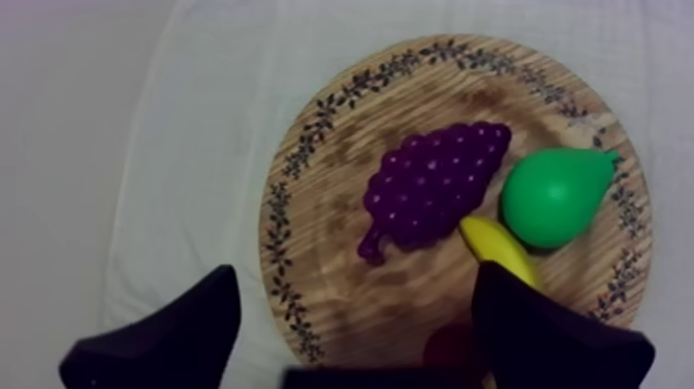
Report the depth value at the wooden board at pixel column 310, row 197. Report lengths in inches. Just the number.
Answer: 13.7
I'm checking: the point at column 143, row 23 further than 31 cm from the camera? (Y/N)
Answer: Y
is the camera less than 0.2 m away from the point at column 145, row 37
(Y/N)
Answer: N
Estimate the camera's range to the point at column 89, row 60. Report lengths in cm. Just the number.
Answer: 39.2
